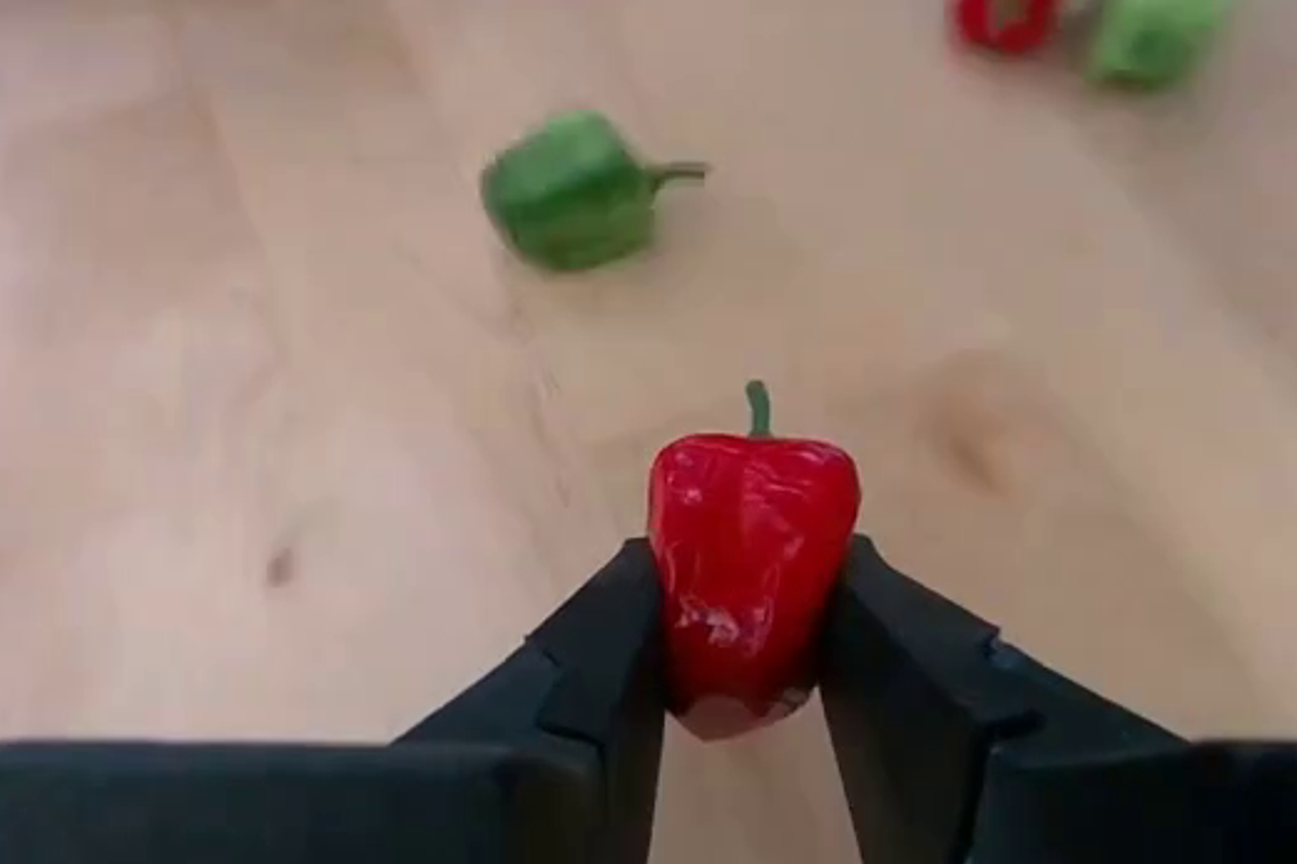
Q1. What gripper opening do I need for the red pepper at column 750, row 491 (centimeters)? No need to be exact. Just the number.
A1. 2

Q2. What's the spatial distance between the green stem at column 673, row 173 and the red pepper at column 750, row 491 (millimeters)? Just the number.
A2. 102

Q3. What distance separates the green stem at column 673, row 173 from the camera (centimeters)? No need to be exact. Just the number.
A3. 17

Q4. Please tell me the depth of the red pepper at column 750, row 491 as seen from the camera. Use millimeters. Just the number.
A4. 87

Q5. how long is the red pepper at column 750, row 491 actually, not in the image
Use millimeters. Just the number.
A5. 34

